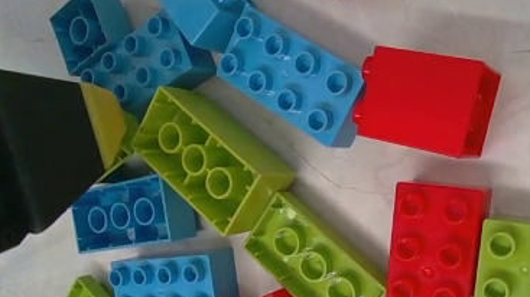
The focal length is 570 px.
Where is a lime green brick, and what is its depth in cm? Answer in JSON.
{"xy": [202, 153], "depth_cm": 23.2}
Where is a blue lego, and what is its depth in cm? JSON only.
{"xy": [91, 23], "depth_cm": 27.1}
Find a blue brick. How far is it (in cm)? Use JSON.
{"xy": [283, 71], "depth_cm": 22.8}
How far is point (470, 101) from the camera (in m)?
0.18
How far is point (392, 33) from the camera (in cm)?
22.5
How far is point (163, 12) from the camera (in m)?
0.25
